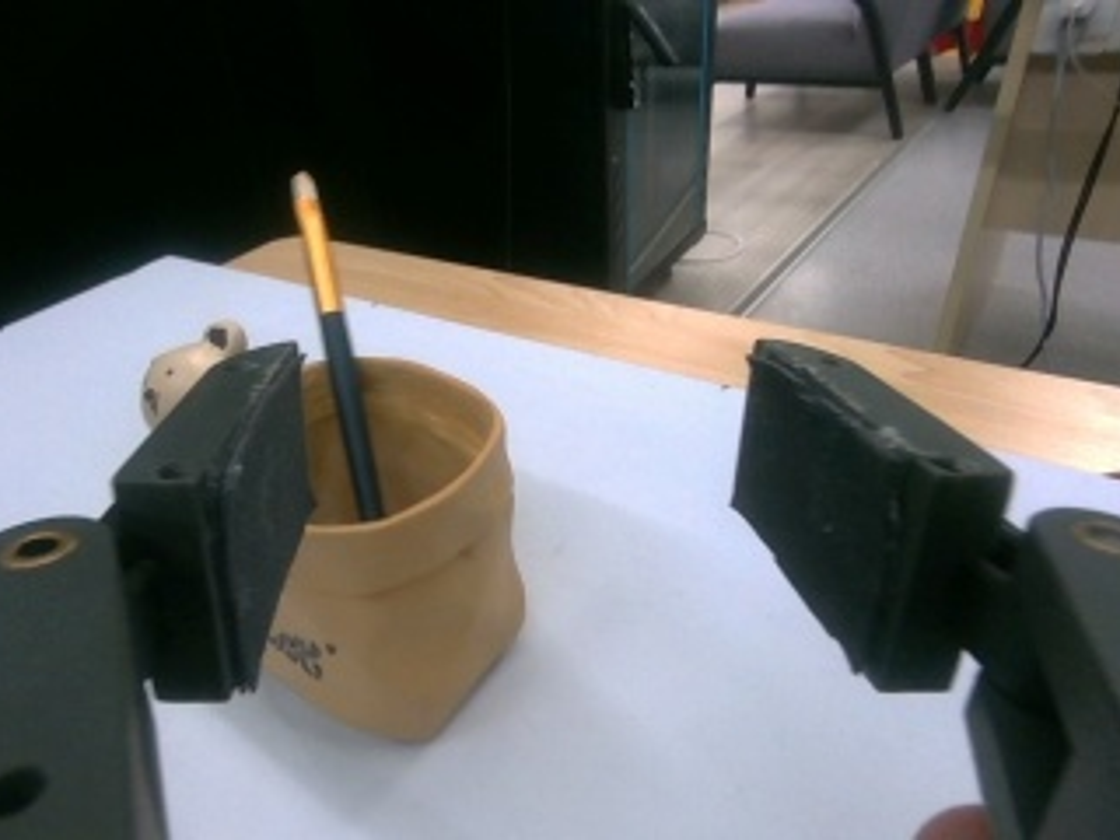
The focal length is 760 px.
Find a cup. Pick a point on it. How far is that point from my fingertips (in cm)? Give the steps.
Where the fingertips would meet: at (531, 463), depth: about 11.2 cm
Cup: at (397, 624), depth: about 17.3 cm
Forward = object depth - fingertip depth = 17.3 - 11.2 = 6.1 cm
Right of the fingertips: about -2.6 cm
Down from the fingertips: about 4.0 cm
Total distance = sqrt(forward^2 + right^2 + down^2) = sqrt(6.1^2 + (-2.6)^2 + 4.0^2) = 7.7 cm
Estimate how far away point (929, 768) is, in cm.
17.8
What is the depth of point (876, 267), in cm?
195.5
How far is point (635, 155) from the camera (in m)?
1.550
